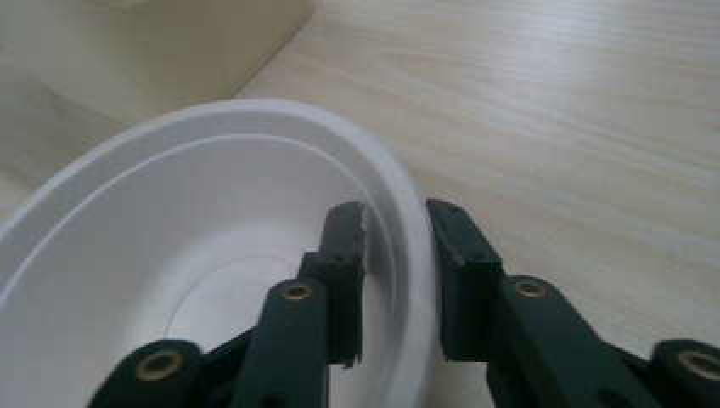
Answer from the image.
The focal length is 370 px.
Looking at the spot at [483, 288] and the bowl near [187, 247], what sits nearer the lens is the spot at [483, 288].
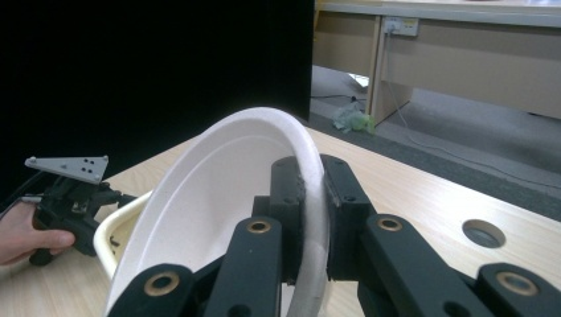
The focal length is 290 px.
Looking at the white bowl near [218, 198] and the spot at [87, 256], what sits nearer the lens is the white bowl near [218, 198].
